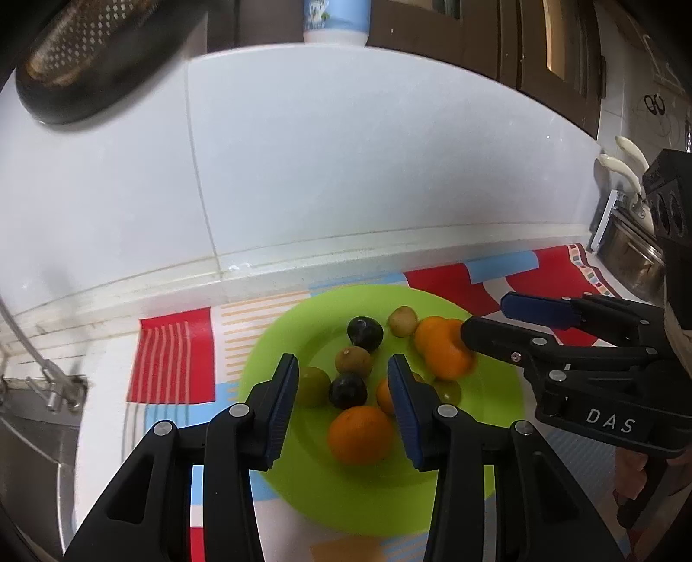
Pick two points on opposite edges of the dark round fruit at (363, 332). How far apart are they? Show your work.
True span: about 3.1 cm
Edges: (347, 325), (382, 340)
Span in the image = sqrt((382 - 347)^2 + (340 - 325)^2) = 38 px
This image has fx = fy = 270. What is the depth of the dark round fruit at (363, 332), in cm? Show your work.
Depth = focal length * true span / span in the image = 270 * 3.1 / 38 = 22.0 cm
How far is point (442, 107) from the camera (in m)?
0.19
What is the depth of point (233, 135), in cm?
16.9
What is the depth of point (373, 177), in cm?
22.8
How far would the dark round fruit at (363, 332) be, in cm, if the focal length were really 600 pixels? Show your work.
Depth = focal length * true span / span in the image = 600 * 3.1 / 38 = 48.9 cm
